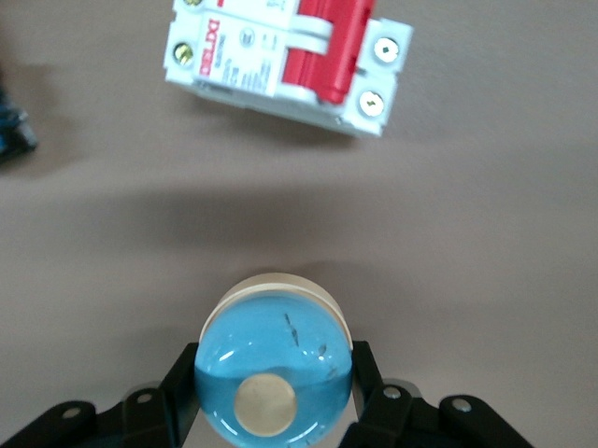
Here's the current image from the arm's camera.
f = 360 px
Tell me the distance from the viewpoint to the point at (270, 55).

About 9.7 cm

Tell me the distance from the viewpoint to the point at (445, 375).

About 19.0 cm

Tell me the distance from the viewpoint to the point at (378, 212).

About 17.1 cm

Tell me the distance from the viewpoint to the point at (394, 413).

About 10.2 cm

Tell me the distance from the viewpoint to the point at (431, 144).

About 16.5 cm

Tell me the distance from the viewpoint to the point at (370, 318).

About 18.3 cm

